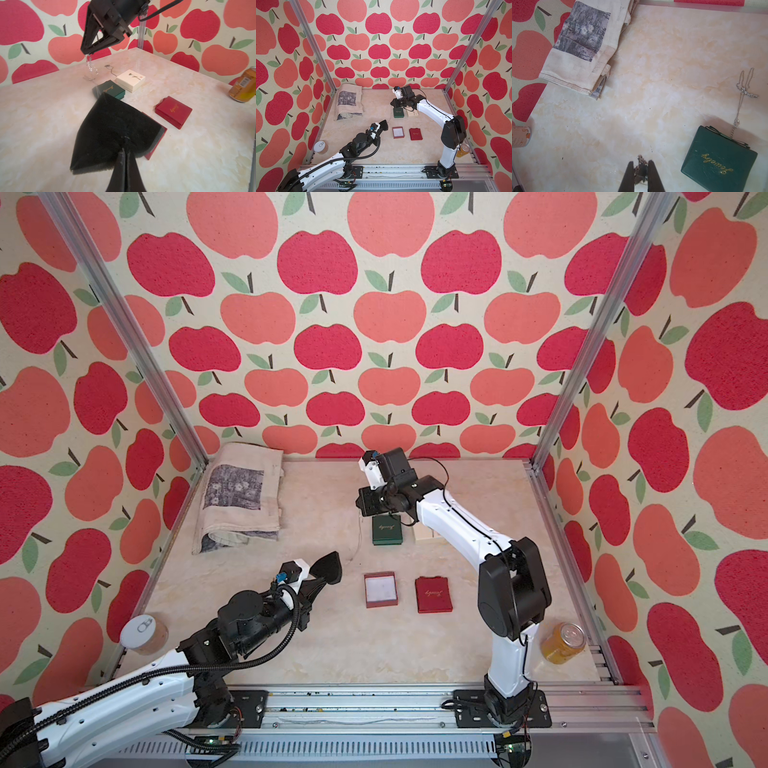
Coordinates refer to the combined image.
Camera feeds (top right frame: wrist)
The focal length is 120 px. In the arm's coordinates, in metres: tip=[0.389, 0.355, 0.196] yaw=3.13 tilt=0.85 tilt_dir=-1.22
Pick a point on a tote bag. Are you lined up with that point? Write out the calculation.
Tote bag: pixel (587, 45)
Spot straight below the gripper: (670, 153)
Gap right in the image ≈ -0.229 m
Gap up in the image ≈ 0.290 m
Image right, in the arm's axes = (cos(yaw), sin(yaw)) = (cos(3.13), sin(3.13)) = (-1.000, 0.012)
Image up, in the arm's axes = (-sin(yaw), cos(yaw)) = (-0.012, -1.000)
Move = gap right * image right + gap up * image up = -0.229 * (-1.000, 0.012) + 0.290 * (-0.012, -1.000) = (0.226, -0.293) m
Target = tip + move = (0.389, 0.355) + (0.226, -0.293) = (0.615, 0.062) m
Length of the move = sqrt(0.226^2 + (-0.293)^2) = 0.370 m
Lined up (within 0.02 m)? 0.370 >= 0.02, so no
